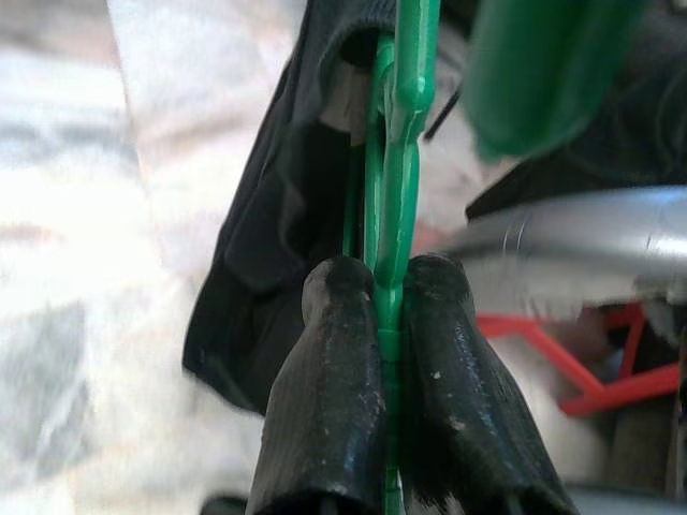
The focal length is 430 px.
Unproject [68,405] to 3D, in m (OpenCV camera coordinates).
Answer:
(-0.432, 0.222, 0.669)

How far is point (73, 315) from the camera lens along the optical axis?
719 mm

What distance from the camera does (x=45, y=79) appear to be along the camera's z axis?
859mm

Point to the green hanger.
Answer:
[395, 205]

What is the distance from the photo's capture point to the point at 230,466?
28.12 inches

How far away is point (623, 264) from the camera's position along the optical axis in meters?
0.328

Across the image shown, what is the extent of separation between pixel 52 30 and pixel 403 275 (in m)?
1.146

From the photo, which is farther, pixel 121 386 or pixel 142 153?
pixel 142 153

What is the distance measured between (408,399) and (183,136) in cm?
97.0

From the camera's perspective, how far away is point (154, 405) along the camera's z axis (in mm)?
711

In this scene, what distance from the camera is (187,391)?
0.737 metres

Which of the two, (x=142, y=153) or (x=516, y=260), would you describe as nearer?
(x=516, y=260)

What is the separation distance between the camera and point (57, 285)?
72.8 centimetres

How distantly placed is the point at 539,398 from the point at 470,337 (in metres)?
1.083

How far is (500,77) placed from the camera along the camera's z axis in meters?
0.111

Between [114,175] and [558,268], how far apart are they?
809 millimetres

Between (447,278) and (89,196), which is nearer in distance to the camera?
(447,278)

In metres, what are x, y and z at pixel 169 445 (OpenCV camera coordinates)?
(-0.285, 0.297, 0.697)
